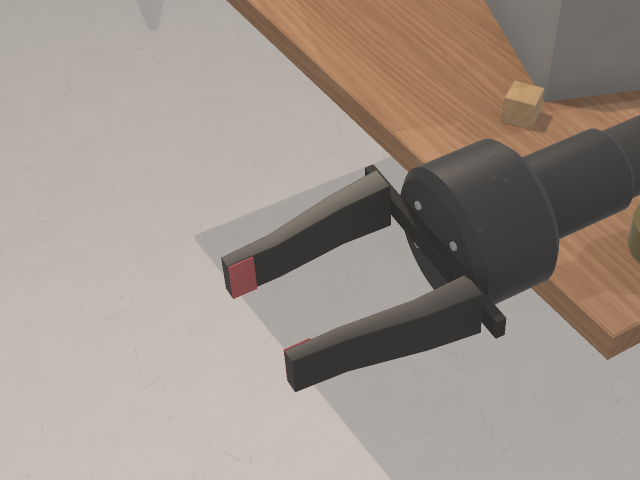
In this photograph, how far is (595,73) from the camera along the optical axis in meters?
1.202

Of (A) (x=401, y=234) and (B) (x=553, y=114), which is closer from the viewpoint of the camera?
(B) (x=553, y=114)

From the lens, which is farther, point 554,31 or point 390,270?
point 390,270

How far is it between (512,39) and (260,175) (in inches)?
34.43

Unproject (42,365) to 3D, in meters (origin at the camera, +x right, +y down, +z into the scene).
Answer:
(-0.399, 0.180, 1.775)

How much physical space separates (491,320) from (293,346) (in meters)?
0.098

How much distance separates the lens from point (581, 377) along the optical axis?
1775 millimetres

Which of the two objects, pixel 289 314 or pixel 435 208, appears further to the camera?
pixel 289 314

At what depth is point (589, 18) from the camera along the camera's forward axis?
1.155 meters

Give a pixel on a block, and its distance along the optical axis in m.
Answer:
[522, 105], 1.164 m

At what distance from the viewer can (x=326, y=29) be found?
1299 mm

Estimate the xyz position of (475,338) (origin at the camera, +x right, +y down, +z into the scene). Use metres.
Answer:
(0.230, 0.146, 1.827)

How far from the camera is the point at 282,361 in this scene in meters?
1.788

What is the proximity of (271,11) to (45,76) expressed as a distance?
1.071 meters

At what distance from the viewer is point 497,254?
2.000 feet

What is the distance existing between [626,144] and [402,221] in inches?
4.99

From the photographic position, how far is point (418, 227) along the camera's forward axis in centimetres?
64.3

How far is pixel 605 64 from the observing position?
1197 mm
